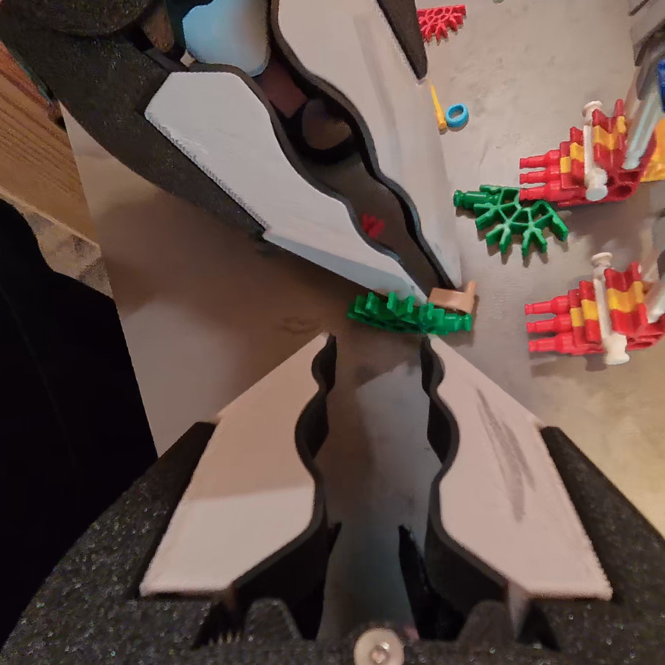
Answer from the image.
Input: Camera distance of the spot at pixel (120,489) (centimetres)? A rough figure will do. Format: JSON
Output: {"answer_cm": 21}
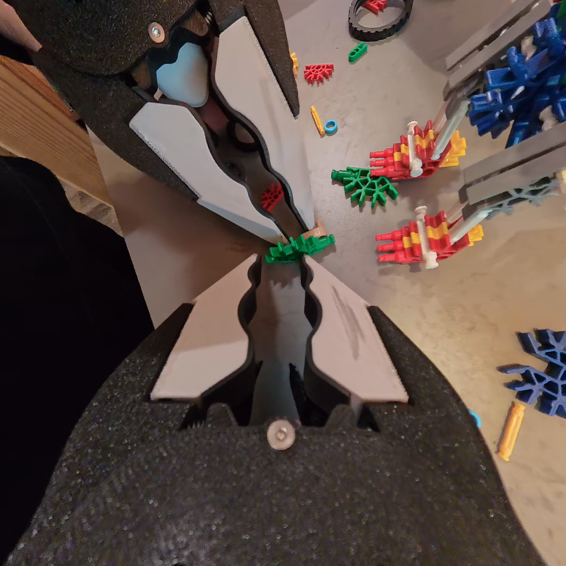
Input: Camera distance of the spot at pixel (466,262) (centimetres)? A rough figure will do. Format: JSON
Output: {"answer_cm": 13}
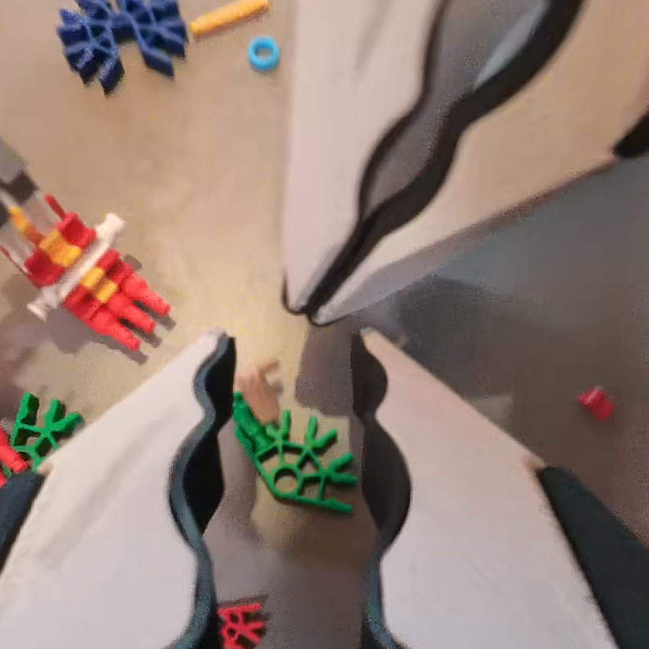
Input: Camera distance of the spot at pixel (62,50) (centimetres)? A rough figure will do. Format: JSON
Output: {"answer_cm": 21}
